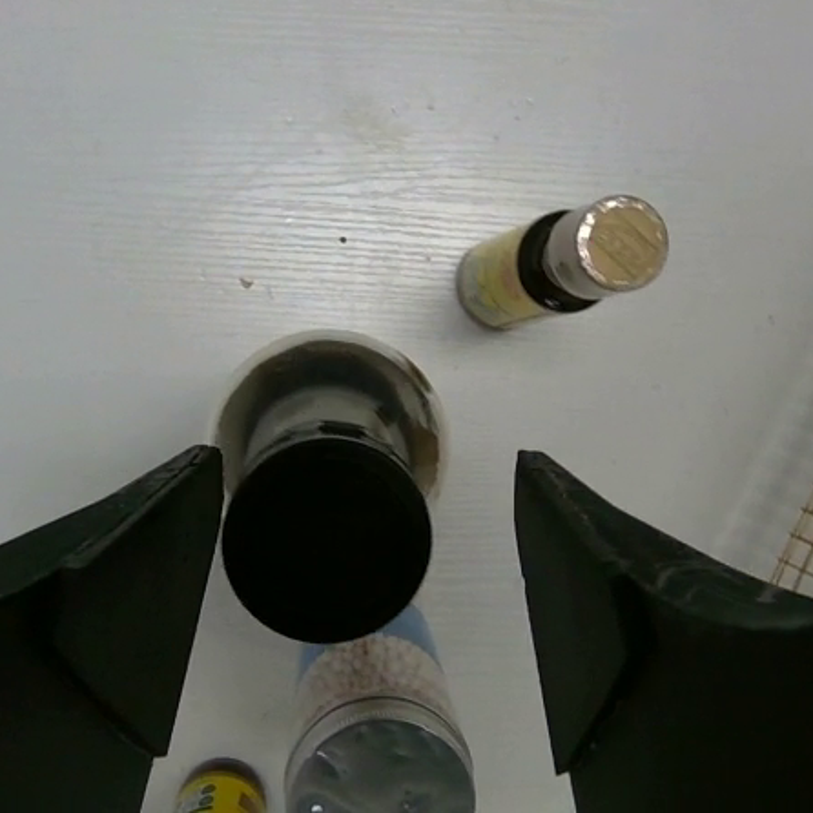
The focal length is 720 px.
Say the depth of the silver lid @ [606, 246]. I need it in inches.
Relative to the camera, the silver lid @ [606, 246] sits at a depth of 8.0 inches.
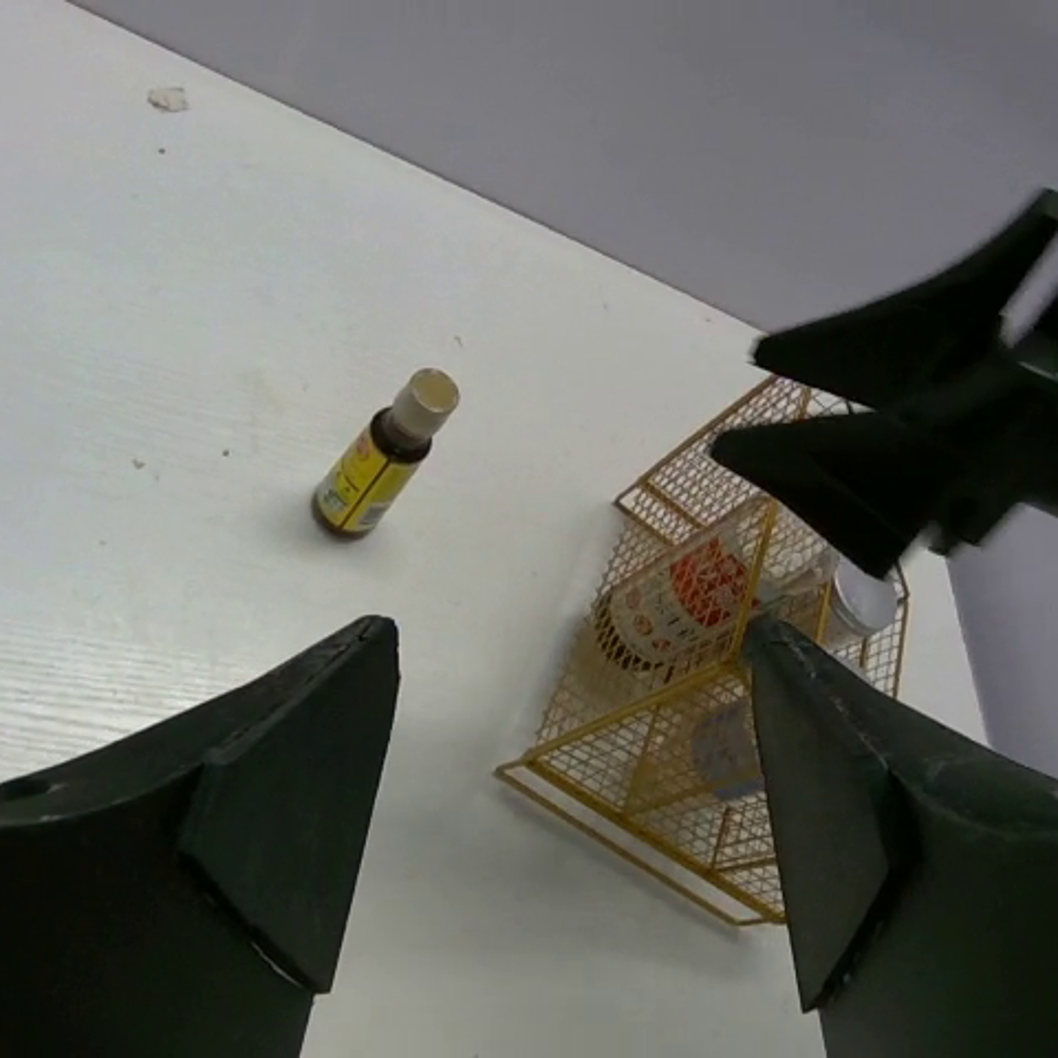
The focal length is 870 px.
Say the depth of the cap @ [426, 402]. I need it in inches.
Relative to the camera, the cap @ [426, 402] sits at a depth of 17.7 inches.
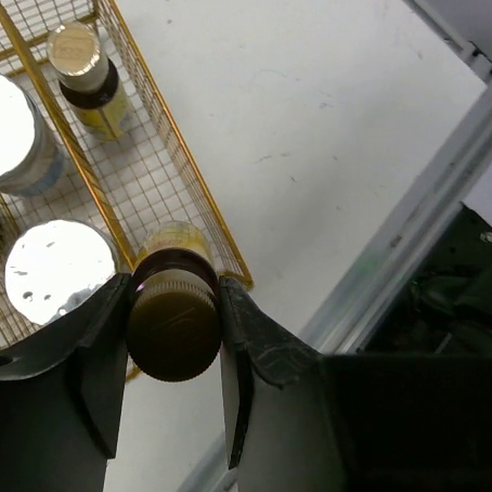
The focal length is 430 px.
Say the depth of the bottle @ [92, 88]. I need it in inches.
Relative to the camera, the bottle @ [92, 88] sits at a depth of 9.6 inches.
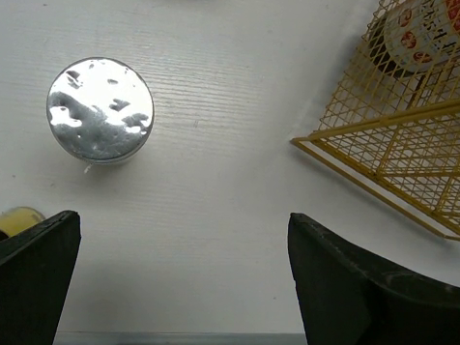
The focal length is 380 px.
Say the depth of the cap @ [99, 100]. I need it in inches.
Relative to the camera, the cap @ [99, 100] sits at a depth of 8.0 inches.
